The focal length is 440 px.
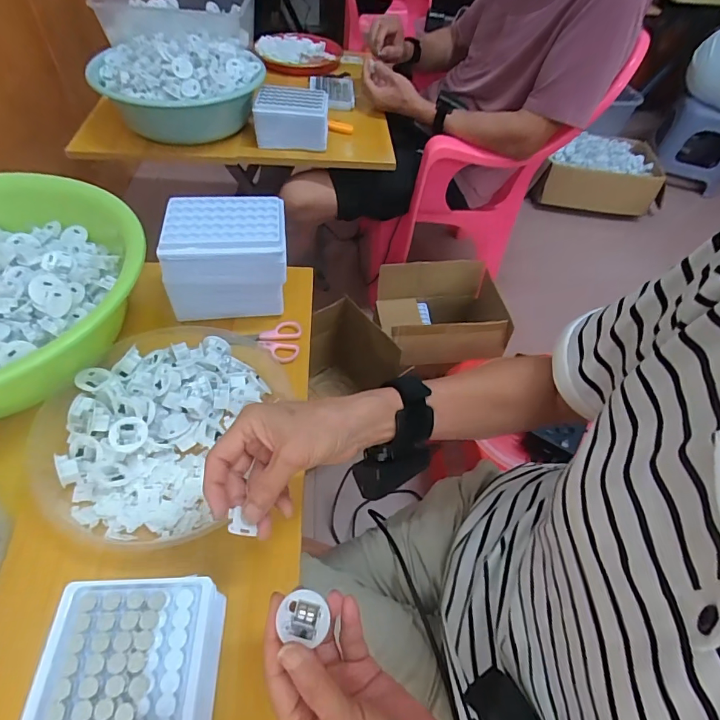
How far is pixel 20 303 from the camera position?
440 millimetres

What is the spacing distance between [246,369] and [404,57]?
886 millimetres

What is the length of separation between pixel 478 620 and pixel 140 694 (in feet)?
0.84

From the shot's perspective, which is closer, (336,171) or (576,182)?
(336,171)

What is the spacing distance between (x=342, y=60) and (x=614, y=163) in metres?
1.11

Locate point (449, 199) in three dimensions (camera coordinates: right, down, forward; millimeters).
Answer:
(210, -376, 1022)

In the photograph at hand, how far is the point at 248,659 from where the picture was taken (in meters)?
0.34

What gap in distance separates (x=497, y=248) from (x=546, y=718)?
1171 mm

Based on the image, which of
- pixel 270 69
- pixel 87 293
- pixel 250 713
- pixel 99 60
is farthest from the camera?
pixel 270 69

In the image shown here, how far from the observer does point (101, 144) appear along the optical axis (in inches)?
28.78

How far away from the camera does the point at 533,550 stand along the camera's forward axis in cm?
32.8

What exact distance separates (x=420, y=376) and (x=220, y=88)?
69.4cm

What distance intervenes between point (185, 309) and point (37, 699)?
36.2 cm

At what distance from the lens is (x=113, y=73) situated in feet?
2.33

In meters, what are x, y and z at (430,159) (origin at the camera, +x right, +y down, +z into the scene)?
(0.146, -0.414, 0.901)

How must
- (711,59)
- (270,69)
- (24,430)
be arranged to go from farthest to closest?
(711,59), (270,69), (24,430)

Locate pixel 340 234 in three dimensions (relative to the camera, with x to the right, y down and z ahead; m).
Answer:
(-0.060, -0.395, 1.374)

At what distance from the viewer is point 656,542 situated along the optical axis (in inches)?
8.34

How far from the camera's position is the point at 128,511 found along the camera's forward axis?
386 mm

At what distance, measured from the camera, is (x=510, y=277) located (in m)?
1.43

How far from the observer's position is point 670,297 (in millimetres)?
261

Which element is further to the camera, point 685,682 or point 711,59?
point 711,59

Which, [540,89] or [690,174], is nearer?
[540,89]
